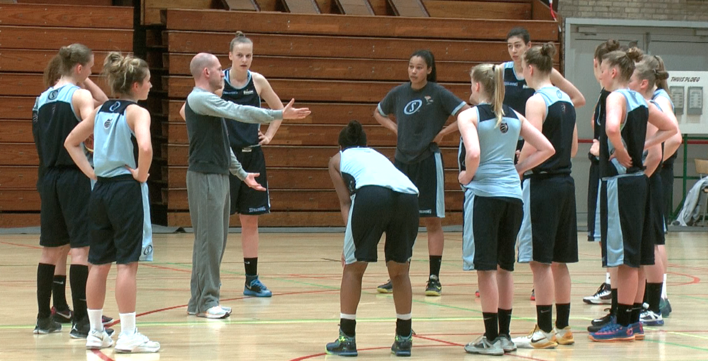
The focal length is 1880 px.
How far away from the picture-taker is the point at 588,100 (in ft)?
94.0

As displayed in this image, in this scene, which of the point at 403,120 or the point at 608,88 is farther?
the point at 403,120

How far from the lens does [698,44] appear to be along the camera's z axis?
1166 inches

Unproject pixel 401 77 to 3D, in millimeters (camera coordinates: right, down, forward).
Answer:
(641, -1385, 25359)

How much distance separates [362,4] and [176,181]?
3.93 meters

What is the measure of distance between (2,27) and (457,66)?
247 inches

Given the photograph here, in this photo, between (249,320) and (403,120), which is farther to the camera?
(403,120)

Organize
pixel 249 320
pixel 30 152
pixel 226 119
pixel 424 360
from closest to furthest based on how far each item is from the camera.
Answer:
pixel 424 360 < pixel 249 320 < pixel 226 119 < pixel 30 152

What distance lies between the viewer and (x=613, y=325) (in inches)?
400

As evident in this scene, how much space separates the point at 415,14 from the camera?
2598 centimetres

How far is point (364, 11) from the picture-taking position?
25.9m

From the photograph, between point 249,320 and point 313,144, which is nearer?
point 249,320

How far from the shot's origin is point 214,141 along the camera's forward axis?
1120 centimetres

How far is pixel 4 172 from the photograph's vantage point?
23.5 meters

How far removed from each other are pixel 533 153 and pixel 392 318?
234 cm

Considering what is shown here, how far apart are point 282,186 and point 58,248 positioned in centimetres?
1461

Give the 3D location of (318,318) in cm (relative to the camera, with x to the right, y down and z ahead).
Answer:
(-21, 84, 1142)

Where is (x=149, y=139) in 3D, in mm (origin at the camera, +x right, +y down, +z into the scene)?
(-1004, -198, 9219)

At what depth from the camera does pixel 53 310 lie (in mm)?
10898

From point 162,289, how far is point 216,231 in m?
2.62

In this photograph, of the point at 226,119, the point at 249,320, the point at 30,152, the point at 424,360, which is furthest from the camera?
the point at 30,152

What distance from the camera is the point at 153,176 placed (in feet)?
83.8

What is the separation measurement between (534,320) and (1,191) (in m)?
13.3
